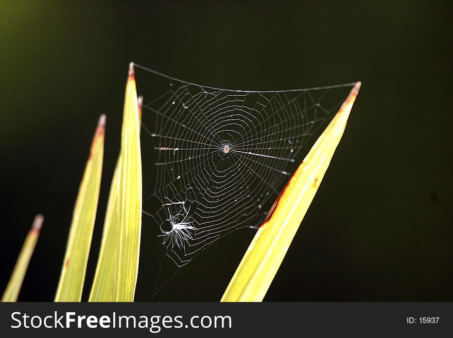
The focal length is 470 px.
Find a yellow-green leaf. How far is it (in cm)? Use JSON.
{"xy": [128, 195], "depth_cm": 21.5}
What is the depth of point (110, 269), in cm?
23.6
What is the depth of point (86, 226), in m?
0.238
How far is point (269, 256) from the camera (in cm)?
21.5
